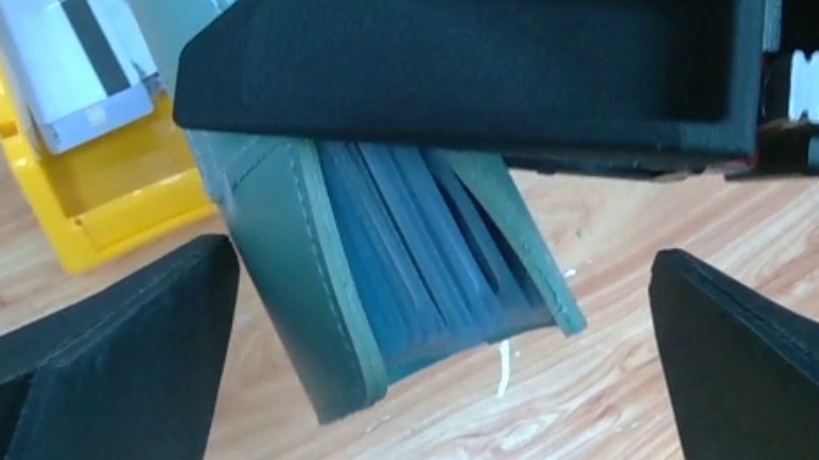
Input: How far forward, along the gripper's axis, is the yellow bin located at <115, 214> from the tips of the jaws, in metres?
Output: 0.122m
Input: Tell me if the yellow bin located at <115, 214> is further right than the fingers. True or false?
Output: false
